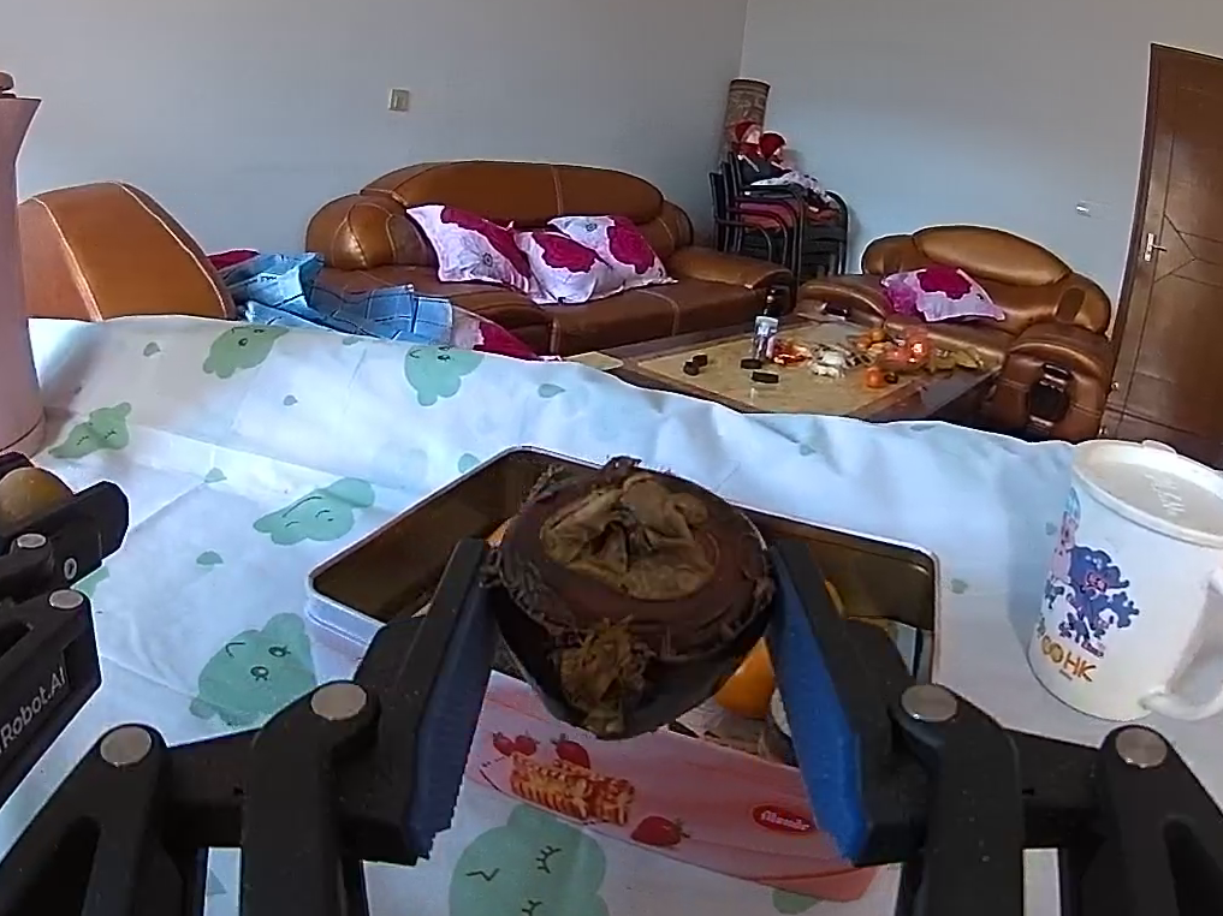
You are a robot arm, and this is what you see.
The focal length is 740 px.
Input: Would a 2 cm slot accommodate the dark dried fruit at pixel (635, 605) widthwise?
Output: no
